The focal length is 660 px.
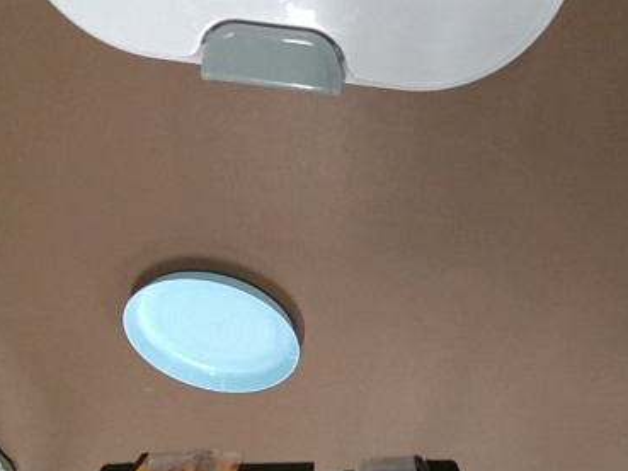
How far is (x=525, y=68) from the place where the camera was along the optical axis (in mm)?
456

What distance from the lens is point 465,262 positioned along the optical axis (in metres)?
0.589

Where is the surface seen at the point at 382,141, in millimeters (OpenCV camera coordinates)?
(53, -73, 514)

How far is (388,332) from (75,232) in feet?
1.062

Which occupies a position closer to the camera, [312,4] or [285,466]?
[285,466]

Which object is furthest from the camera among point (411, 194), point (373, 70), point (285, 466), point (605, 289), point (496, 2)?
point (605, 289)

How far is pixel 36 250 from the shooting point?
0.662m

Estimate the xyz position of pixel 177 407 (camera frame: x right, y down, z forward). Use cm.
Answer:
(-17.2, 21.8, 83.1)

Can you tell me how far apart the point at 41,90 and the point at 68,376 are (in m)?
0.422

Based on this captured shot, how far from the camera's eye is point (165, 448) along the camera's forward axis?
0.912 m

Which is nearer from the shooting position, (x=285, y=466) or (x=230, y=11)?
(x=285, y=466)

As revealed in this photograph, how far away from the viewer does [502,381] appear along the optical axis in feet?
2.297

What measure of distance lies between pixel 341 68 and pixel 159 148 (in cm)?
28.7

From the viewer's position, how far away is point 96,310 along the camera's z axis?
0.716 metres

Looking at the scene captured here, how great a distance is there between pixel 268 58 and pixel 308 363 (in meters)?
0.482

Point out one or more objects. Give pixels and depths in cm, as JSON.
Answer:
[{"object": "switch", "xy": [273, 58], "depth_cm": 30.0}]

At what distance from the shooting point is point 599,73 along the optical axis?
17.69 inches

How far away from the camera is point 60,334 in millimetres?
756
